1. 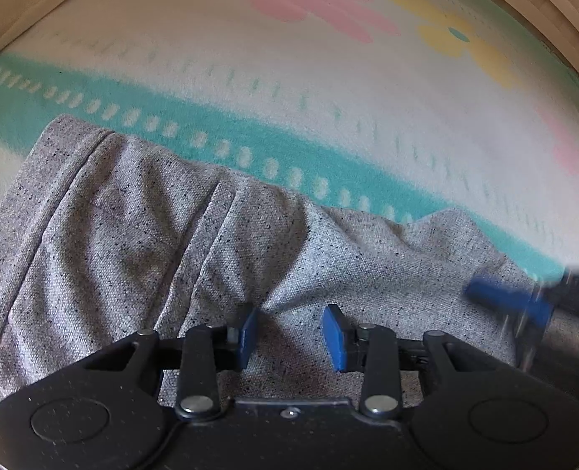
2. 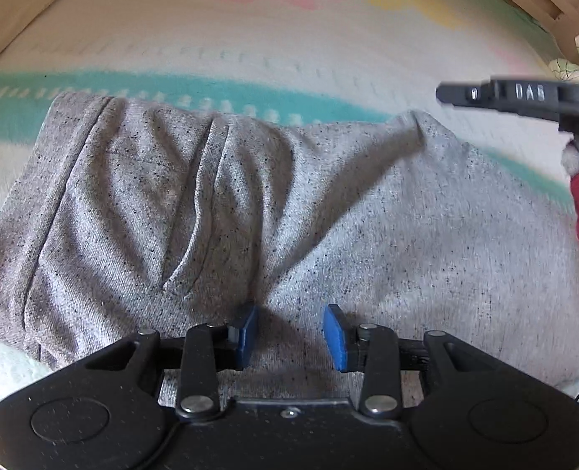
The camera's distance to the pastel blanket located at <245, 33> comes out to 294 mm.
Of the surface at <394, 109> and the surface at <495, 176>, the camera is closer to the surface at <495, 176>.
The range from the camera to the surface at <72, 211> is 154 mm.
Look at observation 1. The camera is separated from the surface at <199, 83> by 230 mm.
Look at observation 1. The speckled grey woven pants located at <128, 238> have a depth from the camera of 148 mm.
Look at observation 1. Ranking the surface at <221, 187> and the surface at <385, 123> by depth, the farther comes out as the surface at <385, 123>.
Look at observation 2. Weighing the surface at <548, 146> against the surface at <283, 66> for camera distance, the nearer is the surface at <283, 66>.
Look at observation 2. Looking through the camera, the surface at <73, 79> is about 221 mm away.
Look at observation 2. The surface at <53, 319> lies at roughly 131 mm from the camera.
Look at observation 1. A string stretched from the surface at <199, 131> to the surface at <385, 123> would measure 166 mm.
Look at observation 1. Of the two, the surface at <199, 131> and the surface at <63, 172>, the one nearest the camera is the surface at <63, 172>.
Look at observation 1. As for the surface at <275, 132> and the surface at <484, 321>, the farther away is the surface at <275, 132>.
